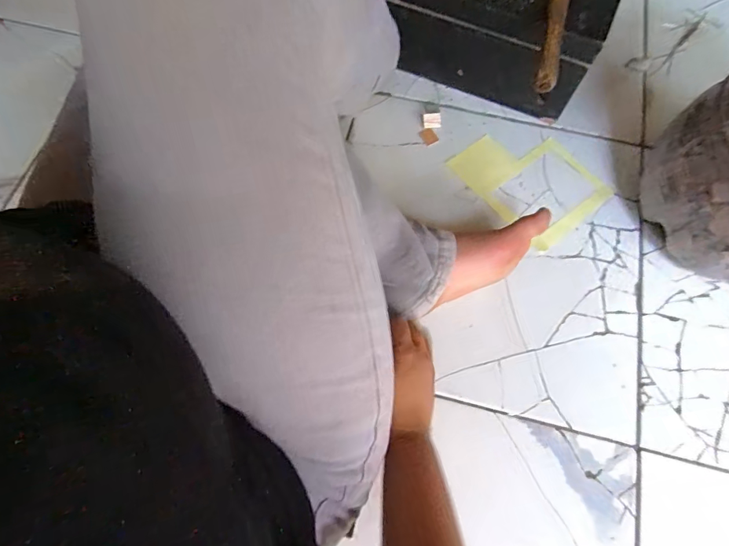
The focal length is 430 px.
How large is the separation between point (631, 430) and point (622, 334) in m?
0.105

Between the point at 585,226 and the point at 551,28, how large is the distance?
0.781ft

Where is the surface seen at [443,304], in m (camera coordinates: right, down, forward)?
(0.091, 0.037, 0.504)

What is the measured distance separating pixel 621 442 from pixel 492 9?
0.522m

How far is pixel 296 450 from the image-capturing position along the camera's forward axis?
25.5 centimetres

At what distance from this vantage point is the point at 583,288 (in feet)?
1.729

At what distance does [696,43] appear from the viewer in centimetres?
68.2

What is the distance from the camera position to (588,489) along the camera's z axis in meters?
0.445

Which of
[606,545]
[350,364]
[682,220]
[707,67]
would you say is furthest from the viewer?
[707,67]

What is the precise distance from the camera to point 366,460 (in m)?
0.287

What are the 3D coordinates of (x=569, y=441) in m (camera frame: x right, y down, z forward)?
(0.218, 0.179, 0.461)

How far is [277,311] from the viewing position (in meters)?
0.228

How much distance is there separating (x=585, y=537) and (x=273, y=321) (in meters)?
0.409

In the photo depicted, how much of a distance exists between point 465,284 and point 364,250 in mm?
242

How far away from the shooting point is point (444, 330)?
0.499 metres

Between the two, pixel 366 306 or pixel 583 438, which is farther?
pixel 583 438

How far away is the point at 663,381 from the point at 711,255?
147 mm

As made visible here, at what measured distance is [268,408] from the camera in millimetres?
241

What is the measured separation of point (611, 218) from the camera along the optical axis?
0.563 meters

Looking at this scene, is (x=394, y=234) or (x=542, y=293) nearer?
(x=394, y=234)

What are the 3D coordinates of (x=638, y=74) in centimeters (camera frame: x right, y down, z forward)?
(41.2, -30.0, 65.3)

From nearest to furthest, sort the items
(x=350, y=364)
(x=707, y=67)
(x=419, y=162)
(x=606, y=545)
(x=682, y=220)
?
(x=350, y=364), (x=606, y=545), (x=682, y=220), (x=419, y=162), (x=707, y=67)

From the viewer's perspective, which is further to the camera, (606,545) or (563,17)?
(563,17)
